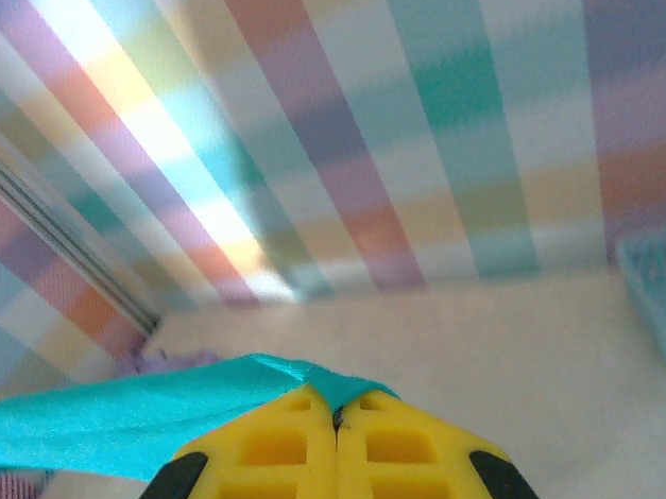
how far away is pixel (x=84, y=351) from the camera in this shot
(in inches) About 34.7 in.
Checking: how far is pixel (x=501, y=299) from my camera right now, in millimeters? About 608 mm.
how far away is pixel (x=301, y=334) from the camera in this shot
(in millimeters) About 738 mm.
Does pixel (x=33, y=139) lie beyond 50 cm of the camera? Yes.
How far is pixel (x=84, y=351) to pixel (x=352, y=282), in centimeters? About 60.2 cm.
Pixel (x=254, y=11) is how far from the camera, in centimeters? About 48.6 cm.
